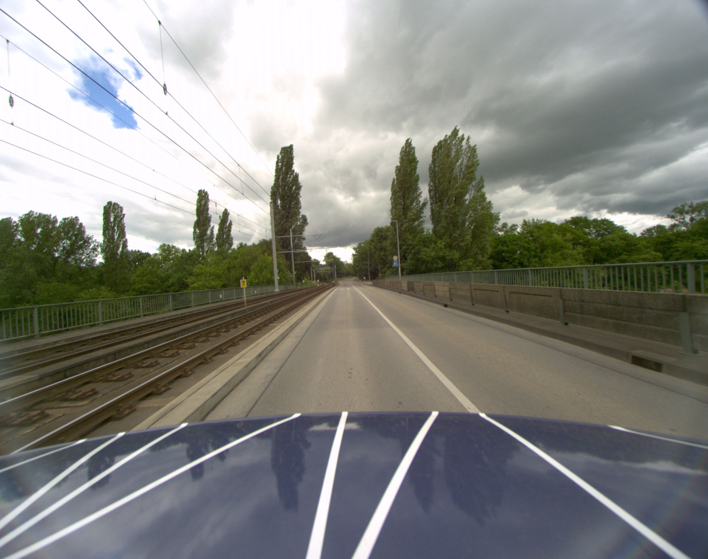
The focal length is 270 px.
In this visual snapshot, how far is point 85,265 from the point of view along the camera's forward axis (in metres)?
64.7

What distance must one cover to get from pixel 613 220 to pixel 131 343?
294 ft

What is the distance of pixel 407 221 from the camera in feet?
163

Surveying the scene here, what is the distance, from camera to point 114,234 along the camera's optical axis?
6535 cm

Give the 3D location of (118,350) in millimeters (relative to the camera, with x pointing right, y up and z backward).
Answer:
(-6172, -1871, -6812)

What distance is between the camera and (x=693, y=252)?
258 feet

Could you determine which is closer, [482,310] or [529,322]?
[529,322]

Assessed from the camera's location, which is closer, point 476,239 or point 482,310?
point 482,310

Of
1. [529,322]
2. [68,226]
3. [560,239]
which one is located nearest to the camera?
[529,322]

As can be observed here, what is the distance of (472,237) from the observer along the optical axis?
4406cm

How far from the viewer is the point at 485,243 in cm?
4341

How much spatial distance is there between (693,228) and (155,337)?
130 metres

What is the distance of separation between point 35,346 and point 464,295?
46.2 ft

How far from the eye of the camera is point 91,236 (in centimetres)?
6477

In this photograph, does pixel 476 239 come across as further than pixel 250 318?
Yes

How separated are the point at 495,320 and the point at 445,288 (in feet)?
16.3

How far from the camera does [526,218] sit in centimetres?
6156

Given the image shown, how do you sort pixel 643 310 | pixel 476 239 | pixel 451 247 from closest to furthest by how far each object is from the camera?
pixel 643 310
pixel 476 239
pixel 451 247

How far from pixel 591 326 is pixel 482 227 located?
142 feet

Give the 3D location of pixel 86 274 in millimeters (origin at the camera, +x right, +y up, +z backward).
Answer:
(-69473, 1371, -67063)

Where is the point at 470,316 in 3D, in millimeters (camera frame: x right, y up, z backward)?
(4048, -1294, -9460)

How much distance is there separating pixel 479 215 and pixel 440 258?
890 centimetres

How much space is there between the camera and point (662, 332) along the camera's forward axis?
4.09 meters
